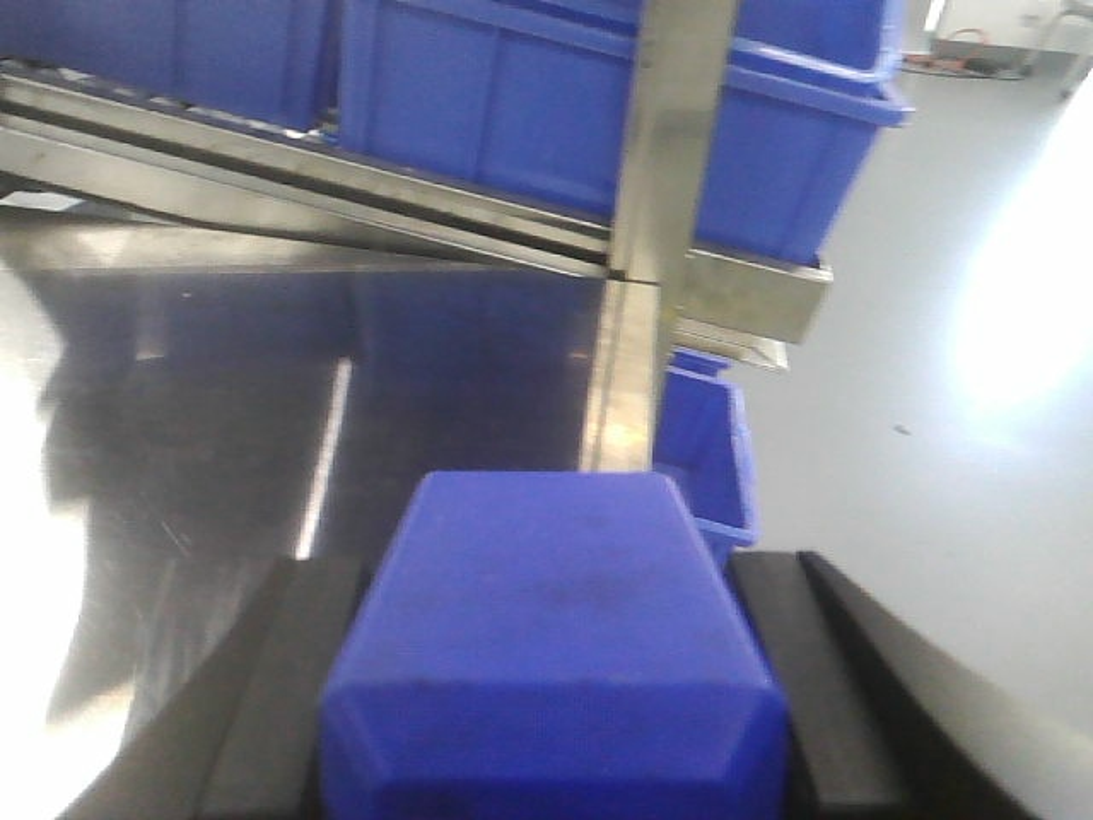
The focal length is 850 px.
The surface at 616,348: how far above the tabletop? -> 0.0 in.
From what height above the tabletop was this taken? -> 12.5 in.
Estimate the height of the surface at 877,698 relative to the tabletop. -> 9.8 in.
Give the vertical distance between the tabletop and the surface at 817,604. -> 9.5 in.
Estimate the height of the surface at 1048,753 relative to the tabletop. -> 10.1 in.
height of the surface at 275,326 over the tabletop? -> 0.0 in.
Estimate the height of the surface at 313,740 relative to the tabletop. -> 9.7 in.
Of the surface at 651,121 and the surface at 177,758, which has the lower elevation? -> The surface at 651,121.
